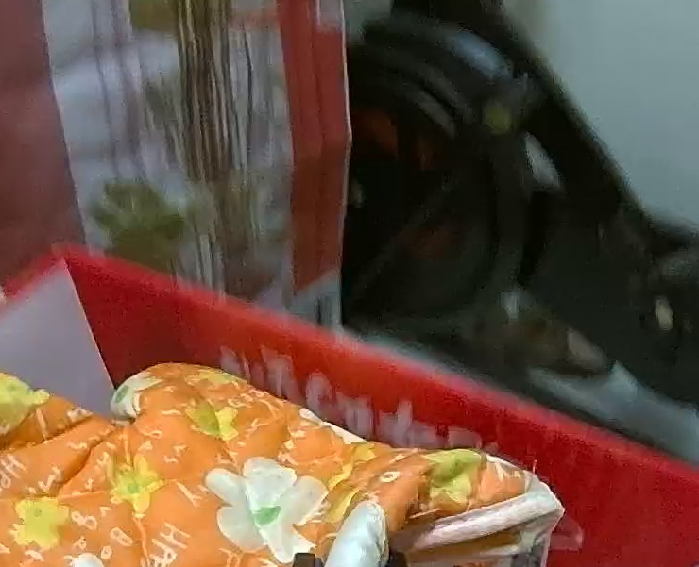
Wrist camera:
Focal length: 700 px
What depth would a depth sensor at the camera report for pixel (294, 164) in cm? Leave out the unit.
89.0

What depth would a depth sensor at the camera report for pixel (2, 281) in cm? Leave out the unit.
64.6

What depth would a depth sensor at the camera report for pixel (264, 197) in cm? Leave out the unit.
87.5

